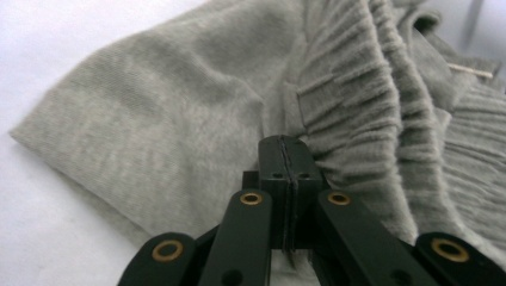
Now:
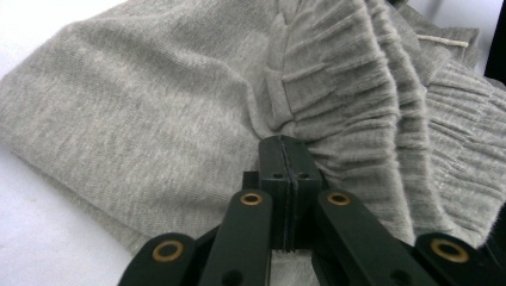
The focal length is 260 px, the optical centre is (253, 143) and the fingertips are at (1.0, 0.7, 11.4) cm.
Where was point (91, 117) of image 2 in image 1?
[129, 132]
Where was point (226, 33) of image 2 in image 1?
[254, 52]
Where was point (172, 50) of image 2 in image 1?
[202, 65]
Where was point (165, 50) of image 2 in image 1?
[196, 64]
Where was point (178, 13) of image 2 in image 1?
[214, 31]
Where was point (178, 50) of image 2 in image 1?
[207, 65]
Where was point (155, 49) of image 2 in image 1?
[188, 62]
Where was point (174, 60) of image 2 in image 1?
[204, 74]
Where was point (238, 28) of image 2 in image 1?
[267, 47]
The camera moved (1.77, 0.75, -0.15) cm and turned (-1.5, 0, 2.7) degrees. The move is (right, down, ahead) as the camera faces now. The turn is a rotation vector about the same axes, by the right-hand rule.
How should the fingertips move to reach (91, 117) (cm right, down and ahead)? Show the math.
Same point in image 1: (129, 132)
Lens distortion: small
Without the rotation = (129, 132) rotated by (1.5, 0, -2.7) degrees = (128, 131)
Shift in x = 128 - 91 = 37 px
Pixels from centre = 128 - 253 = -125 px
Depth = (focal length * move right - pixels from centre * move ahead) / shift = (260 * 1.77 - (-125) * (-0.15)) / 37 = (460.2 - 18.75) / 37 = 441.45 / 37 = 11.9 cm
Right of the camera = (x - centre x) * depth / focal length = (91 - 253) * 11.9 / 260 = -7.4 cm
Down from the camera = (y - centre y) * depth / focal length = (117 - 143) * 11.9 / 260 = -1.2 cm
From the fingertips = (right, down, depth) - fingertips = (-7.4, -1.2, 11.9) - (1.0, 0.7, 11.4) = (-8.4, -1.9, 0.5) cm
Between the fingers? no
